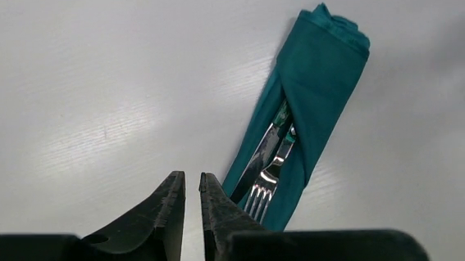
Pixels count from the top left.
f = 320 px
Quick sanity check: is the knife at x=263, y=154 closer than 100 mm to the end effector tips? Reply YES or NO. NO
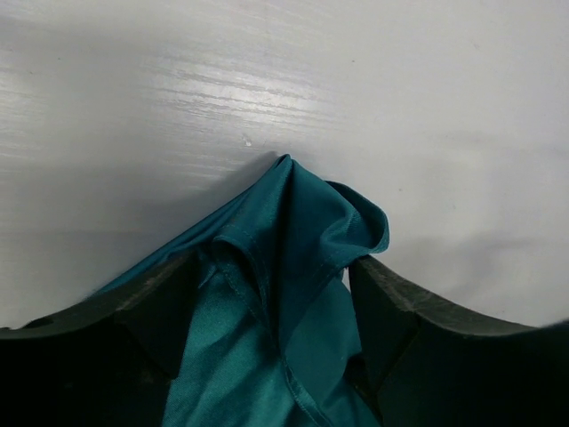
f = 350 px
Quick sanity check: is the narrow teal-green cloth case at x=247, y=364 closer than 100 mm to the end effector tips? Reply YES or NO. YES
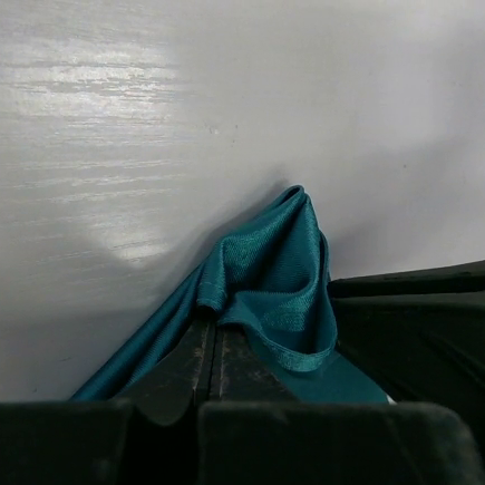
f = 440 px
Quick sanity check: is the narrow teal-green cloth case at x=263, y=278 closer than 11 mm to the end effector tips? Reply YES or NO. NO
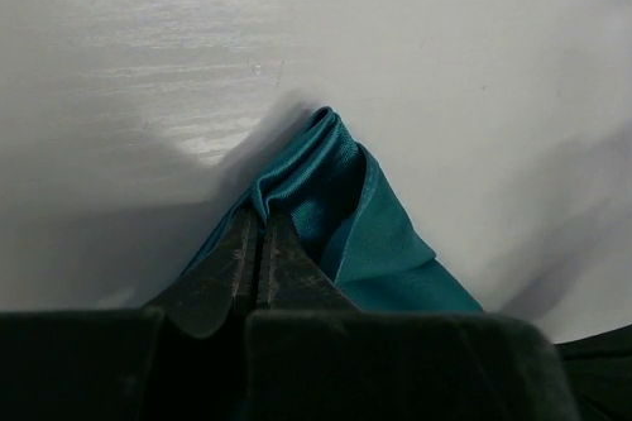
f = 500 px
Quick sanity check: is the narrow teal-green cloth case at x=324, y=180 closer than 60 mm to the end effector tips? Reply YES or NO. YES
